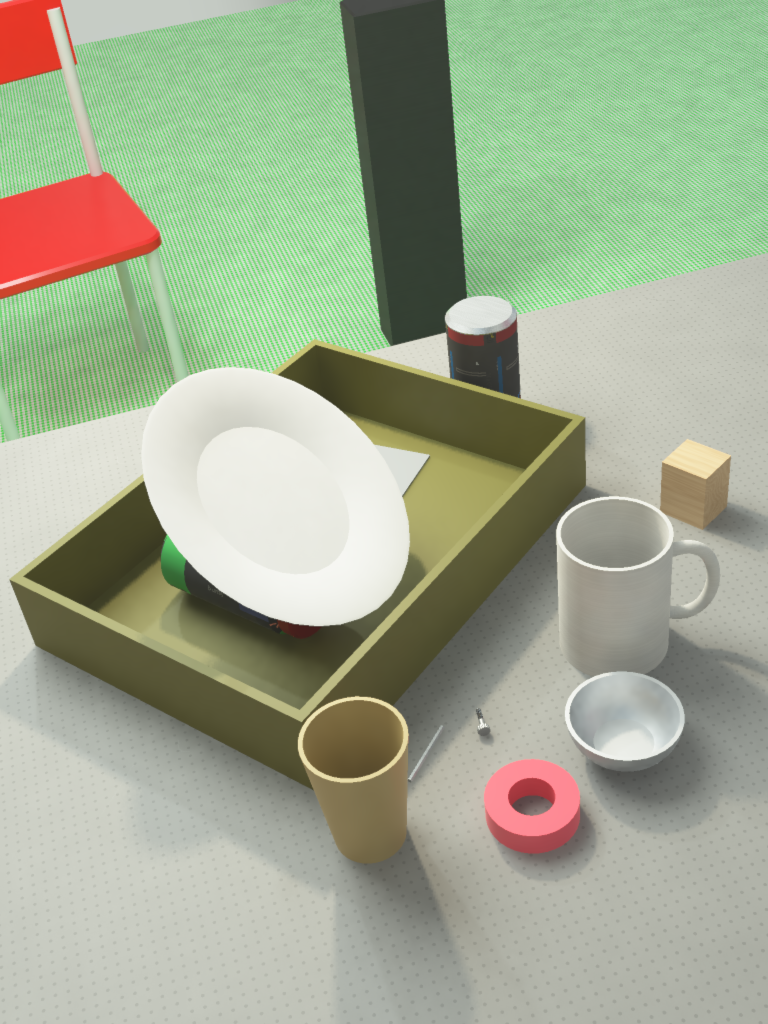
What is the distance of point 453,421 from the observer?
117.9cm

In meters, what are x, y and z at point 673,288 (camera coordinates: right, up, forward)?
(0.320, 0.247, 1.388)

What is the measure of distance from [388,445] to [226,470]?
10.36 inches

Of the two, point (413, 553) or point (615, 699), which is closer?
point (615, 699)

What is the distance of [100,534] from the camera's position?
1.062m

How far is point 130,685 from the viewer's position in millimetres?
982

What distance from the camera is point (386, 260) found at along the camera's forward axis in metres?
2.808

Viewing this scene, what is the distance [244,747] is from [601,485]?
41.4cm

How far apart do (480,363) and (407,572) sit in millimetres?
217

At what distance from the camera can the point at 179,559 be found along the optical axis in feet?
3.373

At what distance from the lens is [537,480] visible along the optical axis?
104.7cm

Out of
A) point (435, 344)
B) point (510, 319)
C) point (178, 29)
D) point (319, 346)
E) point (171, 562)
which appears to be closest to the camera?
point (171, 562)

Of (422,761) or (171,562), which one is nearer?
(422,761)

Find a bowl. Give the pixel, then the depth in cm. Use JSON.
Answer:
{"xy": [624, 720], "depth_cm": 91.3}

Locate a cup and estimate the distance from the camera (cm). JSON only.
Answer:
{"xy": [358, 752], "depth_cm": 85.4}

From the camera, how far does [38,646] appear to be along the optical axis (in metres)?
1.046

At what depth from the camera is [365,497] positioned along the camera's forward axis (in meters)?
1.044

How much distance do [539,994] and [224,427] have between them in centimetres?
48.8

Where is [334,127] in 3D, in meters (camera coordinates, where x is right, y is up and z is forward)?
(-0.160, 1.244, 4.066)
